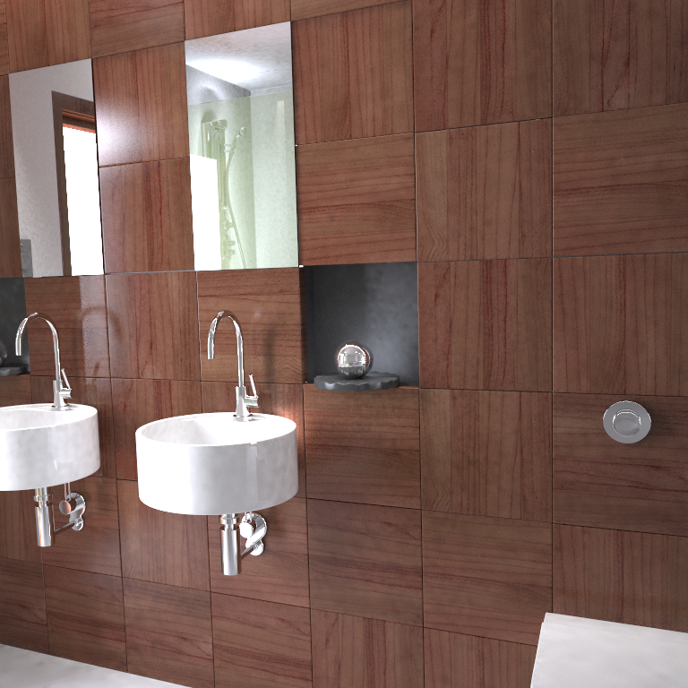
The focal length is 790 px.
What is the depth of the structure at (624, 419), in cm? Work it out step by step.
Opposite edges: (602, 422), (651, 422)
True span: about 10.9 cm
Apparent span = 651 - 602 = 49 px
Depth = focal length * true span / apparent span = 790 * 10.9 / 49 = 175.7 cm
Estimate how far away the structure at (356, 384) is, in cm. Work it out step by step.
Opposite edges: (313, 382), (399, 381)
True span: about 22.7 cm
Apparent span = sqrt((399 - 313)^2 + (382 - 381)^2) = 86 px
Depth = focal length * true span / apparent span = 790 * 22.7 / 86 = 208.5 cm
